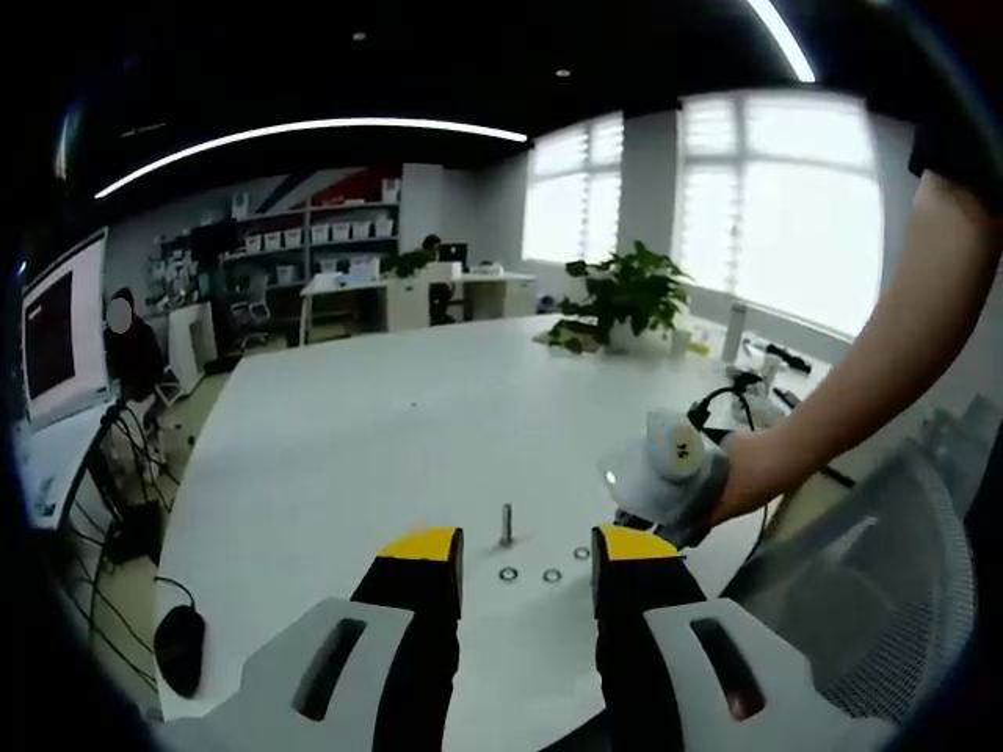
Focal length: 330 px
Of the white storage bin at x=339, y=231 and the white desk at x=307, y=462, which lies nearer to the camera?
white desk

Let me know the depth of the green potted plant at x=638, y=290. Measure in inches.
36.1

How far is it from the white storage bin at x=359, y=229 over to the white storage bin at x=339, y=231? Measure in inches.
13.2

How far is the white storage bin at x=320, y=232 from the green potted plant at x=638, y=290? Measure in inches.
199.1

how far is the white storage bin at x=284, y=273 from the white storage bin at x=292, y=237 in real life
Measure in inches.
22.3

